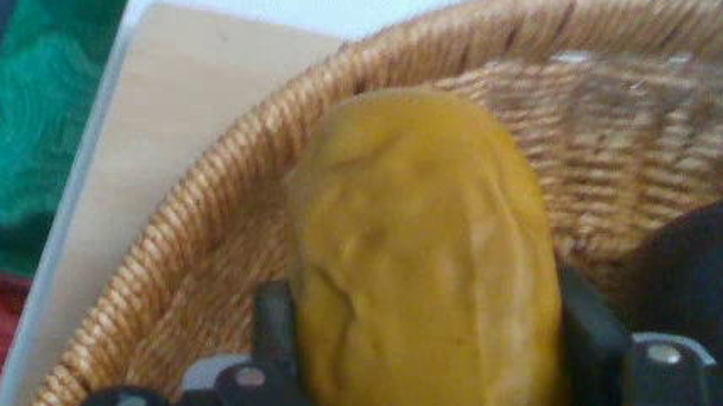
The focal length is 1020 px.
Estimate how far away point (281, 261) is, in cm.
28.0
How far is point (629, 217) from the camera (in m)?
0.300
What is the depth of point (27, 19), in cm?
61.3
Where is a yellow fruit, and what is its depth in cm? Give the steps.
Position in the image: (423, 269)
Opposite edges: (298, 305), (557, 277)
Apparent span = √((557 − 298)² + (305 − 277)²) = 261 px
Physical span ≈ 4.1 cm
Distance from the camera = focal length × physical span ÷ apparent span = 1020 × 4.1 ÷ 261 = 16.0 cm
